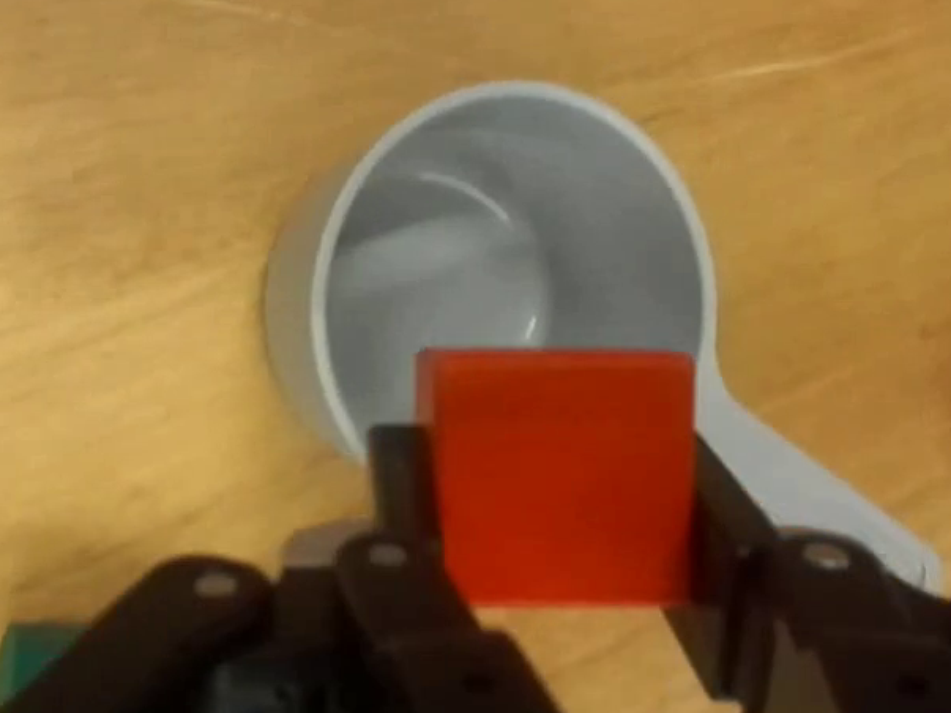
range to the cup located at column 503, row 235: 27.0 centimetres
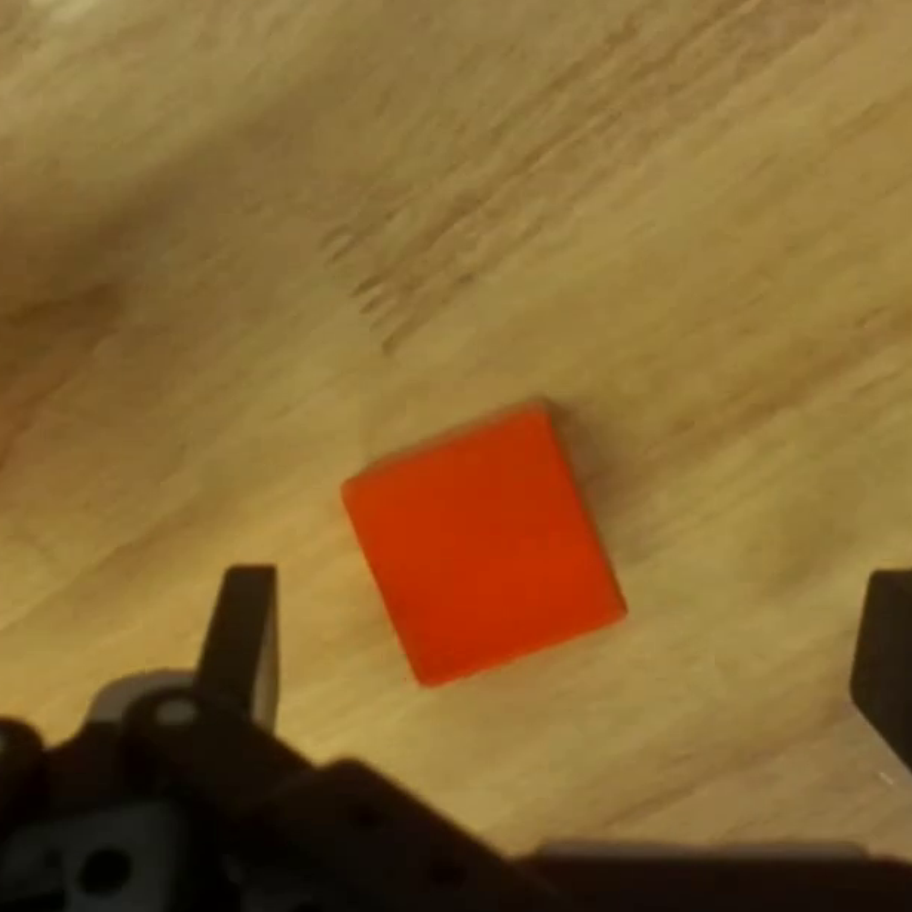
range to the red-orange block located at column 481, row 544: 15.5 centimetres
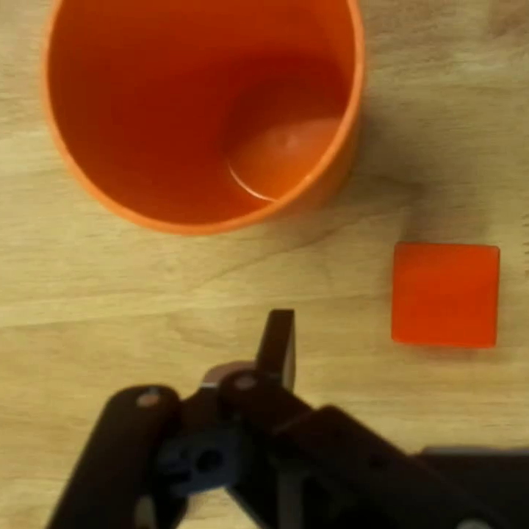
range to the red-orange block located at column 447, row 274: 17.1 centimetres
